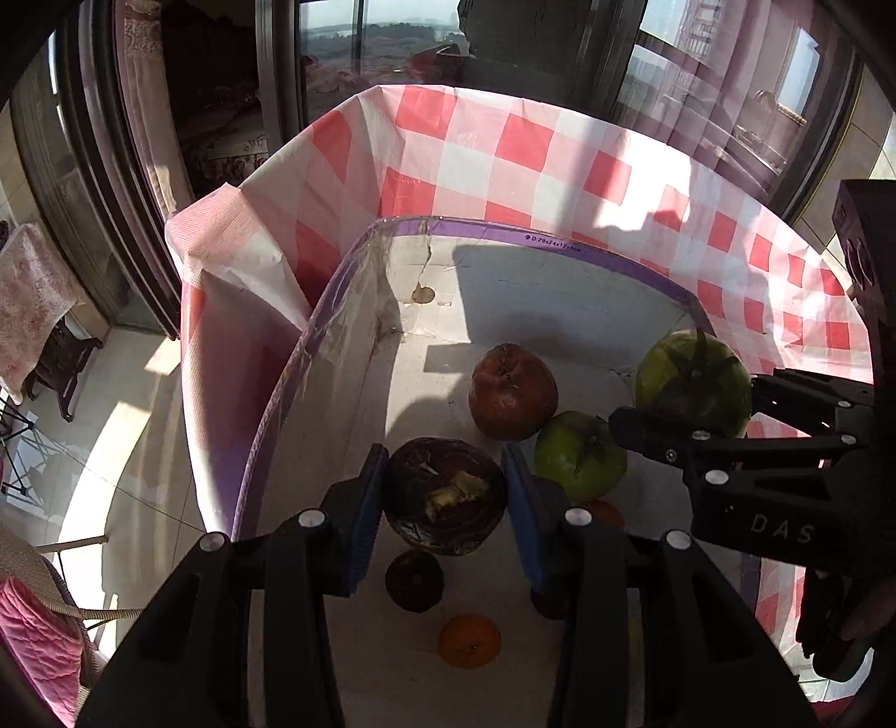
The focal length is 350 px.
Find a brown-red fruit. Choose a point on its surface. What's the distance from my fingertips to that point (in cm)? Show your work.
Where the fingertips would meet: pixel (446, 459), depth ≈ 13.1 cm
Brown-red fruit: pixel (513, 392), depth ≈ 20.9 cm
Ahead = object depth - fingertip depth = 20.9 - 13.1 = 7.8 cm
Right of the fingertips ≈ 4.1 cm
Down from the fingertips ≈ -2.1 cm
Distance = √(ahead² + right² + down²) = √(7.8² + 4.1² + (-2.1)²) = 9.1 cm
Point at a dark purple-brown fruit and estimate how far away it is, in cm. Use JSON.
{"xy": [447, 496], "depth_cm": 9.1}
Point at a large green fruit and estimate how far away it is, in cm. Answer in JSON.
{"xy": [692, 381], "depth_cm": 12.4}
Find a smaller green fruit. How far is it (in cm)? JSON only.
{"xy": [580, 457], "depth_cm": 18.8}
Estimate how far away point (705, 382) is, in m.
0.120
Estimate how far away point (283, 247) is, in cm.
14.5
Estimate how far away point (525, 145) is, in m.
0.296
